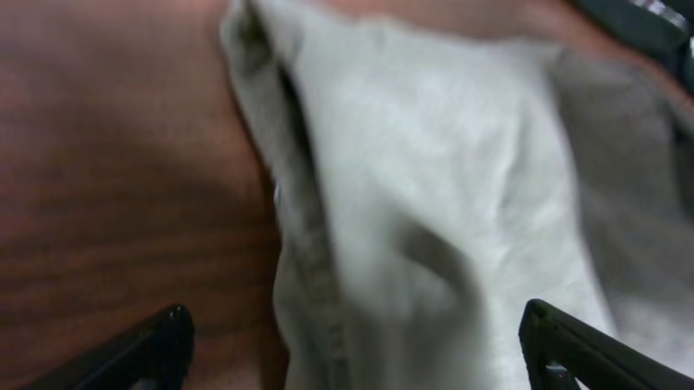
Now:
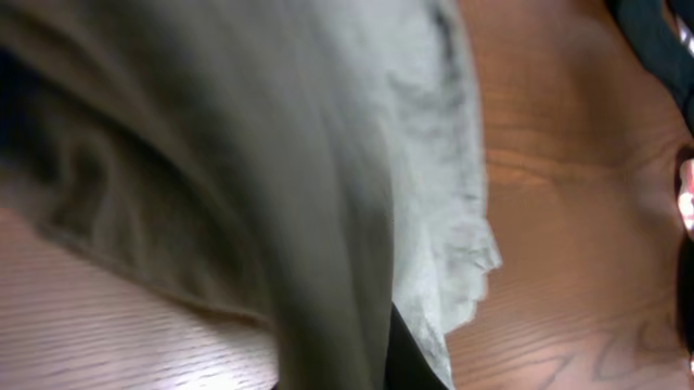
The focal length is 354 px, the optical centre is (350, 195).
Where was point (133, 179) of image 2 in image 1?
out of view
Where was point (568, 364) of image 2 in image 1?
out of view
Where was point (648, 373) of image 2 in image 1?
out of view
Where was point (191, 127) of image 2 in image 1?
out of view
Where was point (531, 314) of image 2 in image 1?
out of view
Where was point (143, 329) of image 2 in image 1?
out of view
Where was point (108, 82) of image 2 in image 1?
out of view
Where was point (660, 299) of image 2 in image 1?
out of view
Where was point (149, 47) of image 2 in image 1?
out of view
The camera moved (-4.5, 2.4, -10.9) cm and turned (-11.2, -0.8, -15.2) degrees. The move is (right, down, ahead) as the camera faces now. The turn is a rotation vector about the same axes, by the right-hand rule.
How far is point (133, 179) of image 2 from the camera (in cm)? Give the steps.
In image 1: out of view, so can't triangulate
Estimated depth ≈ 18.6 cm
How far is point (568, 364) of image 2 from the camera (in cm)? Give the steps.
In image 1: out of view, so can't triangulate
Estimated depth ≈ 35.9 cm
